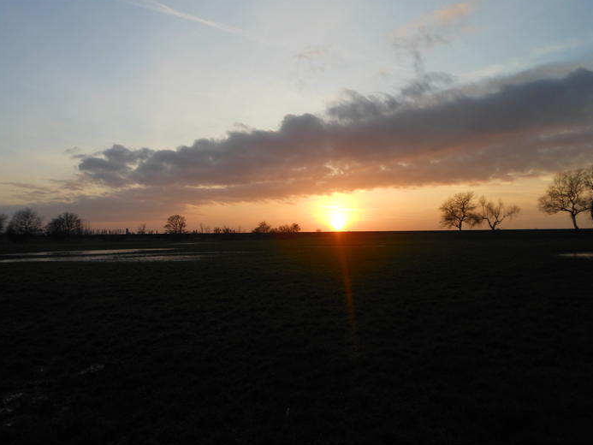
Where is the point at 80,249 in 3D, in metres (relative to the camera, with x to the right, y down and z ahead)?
(-46.75, 5.66, 73.02)

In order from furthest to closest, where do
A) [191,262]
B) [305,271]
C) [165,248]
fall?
[165,248] → [191,262] → [305,271]

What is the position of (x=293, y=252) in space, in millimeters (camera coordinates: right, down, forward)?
(-421, 5004, 57042)

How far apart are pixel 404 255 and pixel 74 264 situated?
40.7 m

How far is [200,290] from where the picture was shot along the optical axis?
2298cm

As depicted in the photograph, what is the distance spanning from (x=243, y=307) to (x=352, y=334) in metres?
6.82

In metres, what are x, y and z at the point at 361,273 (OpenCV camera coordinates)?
(5.86, 4.51, 30.45)

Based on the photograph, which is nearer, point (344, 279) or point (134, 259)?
point (344, 279)

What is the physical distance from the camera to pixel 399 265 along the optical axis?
3455 centimetres

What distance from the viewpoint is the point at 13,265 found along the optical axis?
35.3 m

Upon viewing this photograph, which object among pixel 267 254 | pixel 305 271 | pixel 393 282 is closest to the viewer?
pixel 393 282

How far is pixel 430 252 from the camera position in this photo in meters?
50.5

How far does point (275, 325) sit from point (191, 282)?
1225 centimetres

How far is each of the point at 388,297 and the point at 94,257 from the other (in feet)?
148

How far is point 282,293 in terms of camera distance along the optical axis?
875 inches

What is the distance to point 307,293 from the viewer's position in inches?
871

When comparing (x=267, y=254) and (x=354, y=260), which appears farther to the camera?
(x=267, y=254)

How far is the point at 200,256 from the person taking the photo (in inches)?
1947

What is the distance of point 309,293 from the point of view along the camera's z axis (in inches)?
882

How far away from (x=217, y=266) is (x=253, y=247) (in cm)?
3934

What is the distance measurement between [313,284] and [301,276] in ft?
11.8

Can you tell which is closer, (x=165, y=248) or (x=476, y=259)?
(x=476, y=259)

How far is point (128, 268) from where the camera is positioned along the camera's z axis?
111ft
